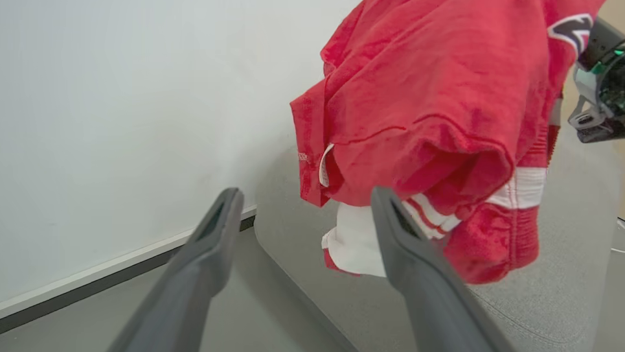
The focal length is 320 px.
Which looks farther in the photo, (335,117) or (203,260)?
(335,117)

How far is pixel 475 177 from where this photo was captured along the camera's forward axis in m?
0.155

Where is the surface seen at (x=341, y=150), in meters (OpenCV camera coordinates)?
(0.019, -0.017, 0.210)

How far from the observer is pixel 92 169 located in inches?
19.45

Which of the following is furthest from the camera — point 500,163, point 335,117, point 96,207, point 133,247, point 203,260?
point 133,247

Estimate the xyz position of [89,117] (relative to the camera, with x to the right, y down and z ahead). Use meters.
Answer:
(-0.335, -0.088, 0.453)

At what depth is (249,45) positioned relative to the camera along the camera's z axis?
23.12 inches

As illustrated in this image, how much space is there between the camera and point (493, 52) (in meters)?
0.151

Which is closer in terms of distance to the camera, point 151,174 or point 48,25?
point 48,25

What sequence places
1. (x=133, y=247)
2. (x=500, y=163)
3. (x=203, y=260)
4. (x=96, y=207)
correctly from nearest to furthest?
(x=203, y=260) → (x=500, y=163) → (x=96, y=207) → (x=133, y=247)

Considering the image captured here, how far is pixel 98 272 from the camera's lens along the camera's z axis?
0.589 m

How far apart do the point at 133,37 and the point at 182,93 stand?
11.9 cm

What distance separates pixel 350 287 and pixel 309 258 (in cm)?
9.4

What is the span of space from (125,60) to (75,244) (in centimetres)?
33.8

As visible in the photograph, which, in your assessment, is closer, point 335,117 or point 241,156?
point 335,117

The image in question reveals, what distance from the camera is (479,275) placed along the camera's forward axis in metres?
0.185

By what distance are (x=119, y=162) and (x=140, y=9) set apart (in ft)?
0.815

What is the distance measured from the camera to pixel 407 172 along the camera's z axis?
0.162 m

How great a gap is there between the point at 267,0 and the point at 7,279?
0.650 metres

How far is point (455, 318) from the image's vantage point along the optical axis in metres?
0.064

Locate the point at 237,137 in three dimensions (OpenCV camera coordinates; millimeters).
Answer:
(-164, -83, 682)

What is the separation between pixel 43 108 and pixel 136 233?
298 mm

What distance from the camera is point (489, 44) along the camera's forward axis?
0.502 feet
